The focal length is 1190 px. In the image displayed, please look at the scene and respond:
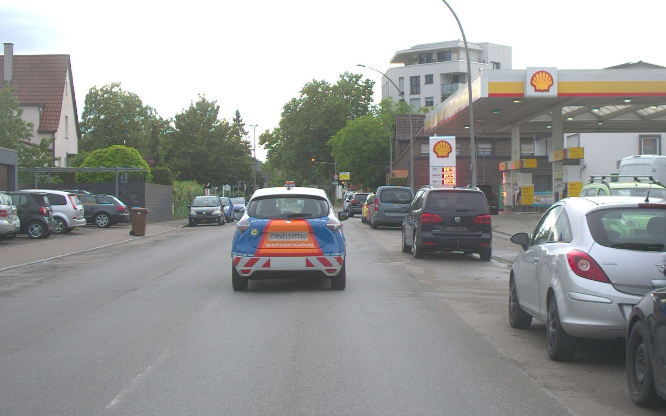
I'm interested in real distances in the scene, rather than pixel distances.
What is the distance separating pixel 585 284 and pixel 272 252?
751cm

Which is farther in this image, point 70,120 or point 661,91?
point 70,120

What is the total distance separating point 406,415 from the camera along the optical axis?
8.04m

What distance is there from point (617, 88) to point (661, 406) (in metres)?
39.9

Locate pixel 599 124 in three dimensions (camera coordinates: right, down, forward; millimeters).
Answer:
(15103, -4422, 66853)

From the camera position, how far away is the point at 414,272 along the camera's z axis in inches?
863

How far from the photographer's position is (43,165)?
199 feet

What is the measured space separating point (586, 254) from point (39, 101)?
69.9 m

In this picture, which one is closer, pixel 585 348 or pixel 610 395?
pixel 610 395

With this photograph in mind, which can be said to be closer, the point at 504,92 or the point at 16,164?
the point at 504,92

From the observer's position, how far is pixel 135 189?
190ft

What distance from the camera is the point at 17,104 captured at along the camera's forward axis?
61507 mm

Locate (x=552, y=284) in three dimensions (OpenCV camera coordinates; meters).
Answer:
(2.00, 0.72, 10.76)

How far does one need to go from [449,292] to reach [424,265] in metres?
6.55

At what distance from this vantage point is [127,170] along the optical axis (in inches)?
2474

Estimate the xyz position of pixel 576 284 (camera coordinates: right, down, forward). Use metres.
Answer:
(2.09, 0.68, 10.07)

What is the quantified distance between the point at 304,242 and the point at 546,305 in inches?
231

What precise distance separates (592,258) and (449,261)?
1552cm

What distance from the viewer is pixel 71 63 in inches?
3080

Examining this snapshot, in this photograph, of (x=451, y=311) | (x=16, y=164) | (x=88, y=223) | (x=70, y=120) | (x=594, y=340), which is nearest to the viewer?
(x=594, y=340)

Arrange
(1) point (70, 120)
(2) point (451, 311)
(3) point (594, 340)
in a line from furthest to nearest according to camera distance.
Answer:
(1) point (70, 120) → (2) point (451, 311) → (3) point (594, 340)

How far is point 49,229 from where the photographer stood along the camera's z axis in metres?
38.9

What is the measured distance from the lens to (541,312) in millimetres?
11838
